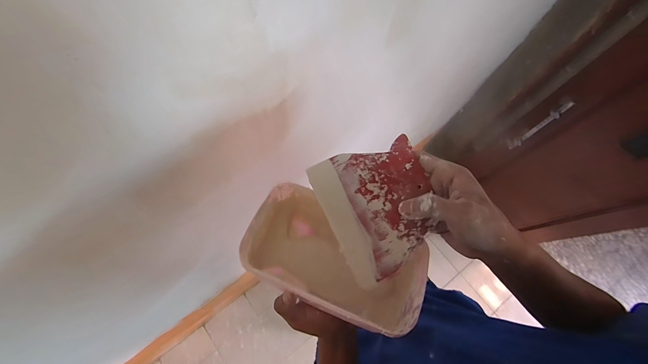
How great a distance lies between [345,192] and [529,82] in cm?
122.8

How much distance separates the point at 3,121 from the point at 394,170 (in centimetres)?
28.6

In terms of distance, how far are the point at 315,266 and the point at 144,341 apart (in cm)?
152.9

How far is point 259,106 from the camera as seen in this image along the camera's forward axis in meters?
0.320

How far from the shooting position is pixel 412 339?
1.146 ft

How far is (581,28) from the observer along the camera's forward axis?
84.7 centimetres

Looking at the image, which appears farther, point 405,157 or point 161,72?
point 405,157

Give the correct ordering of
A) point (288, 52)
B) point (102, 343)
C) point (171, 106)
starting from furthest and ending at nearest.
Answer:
point (102, 343) > point (288, 52) > point (171, 106)

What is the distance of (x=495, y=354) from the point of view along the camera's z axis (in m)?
0.260

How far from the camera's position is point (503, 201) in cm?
165.6

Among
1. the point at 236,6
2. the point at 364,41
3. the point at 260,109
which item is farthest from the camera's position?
the point at 364,41

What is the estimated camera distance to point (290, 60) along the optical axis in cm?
29.5

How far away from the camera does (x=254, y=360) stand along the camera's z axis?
5.380ft

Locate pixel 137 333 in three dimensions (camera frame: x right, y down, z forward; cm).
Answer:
(-91.5, 74.4, 133.7)

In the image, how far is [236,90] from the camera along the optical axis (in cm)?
27.9

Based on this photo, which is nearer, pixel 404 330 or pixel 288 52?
pixel 404 330

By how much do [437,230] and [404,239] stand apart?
0.117 feet

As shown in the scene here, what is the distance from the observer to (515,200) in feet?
5.252

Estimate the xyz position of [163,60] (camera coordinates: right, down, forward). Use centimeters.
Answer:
(-12.0, -9.1, 20.4)

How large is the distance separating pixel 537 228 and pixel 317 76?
73.01 inches

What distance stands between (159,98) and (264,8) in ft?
0.376

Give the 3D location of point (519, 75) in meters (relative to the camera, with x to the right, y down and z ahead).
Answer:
(0.785, -0.429, 1.094)

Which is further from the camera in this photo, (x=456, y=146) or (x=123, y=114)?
(x=456, y=146)
